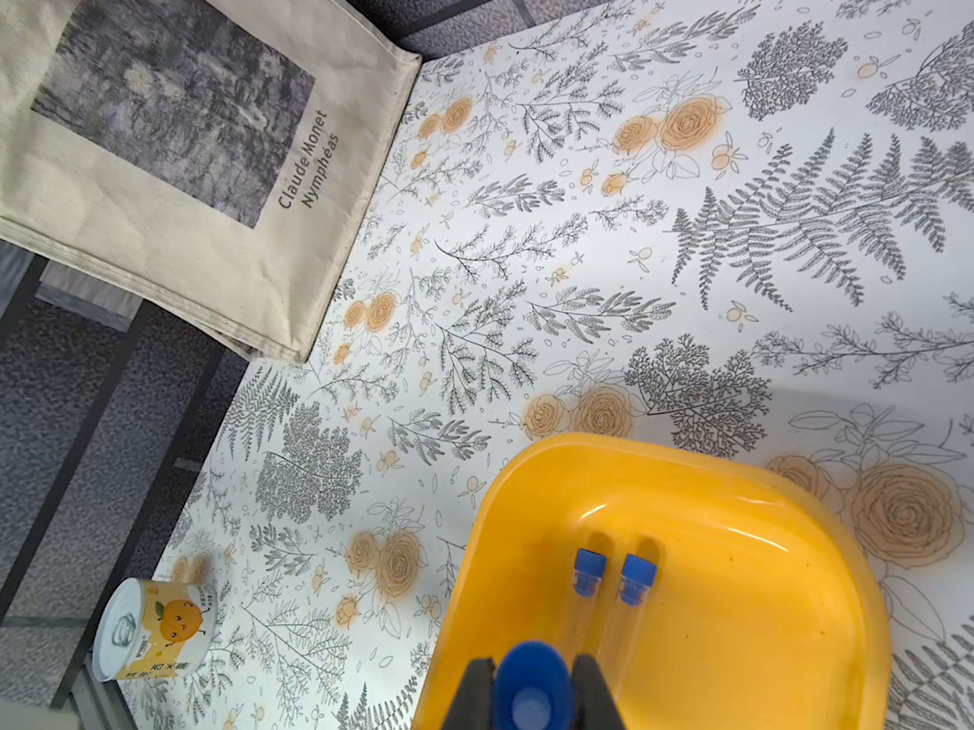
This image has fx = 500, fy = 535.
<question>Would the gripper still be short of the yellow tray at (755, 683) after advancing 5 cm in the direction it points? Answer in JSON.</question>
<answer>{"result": true}</answer>
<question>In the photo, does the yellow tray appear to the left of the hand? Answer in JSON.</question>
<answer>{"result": false}</answer>
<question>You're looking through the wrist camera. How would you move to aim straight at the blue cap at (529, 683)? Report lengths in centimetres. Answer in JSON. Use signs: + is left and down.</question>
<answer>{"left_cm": 0.0, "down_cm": -0.7}</answer>
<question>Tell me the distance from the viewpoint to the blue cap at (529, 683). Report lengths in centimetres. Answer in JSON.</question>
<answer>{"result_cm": 8.8}</answer>
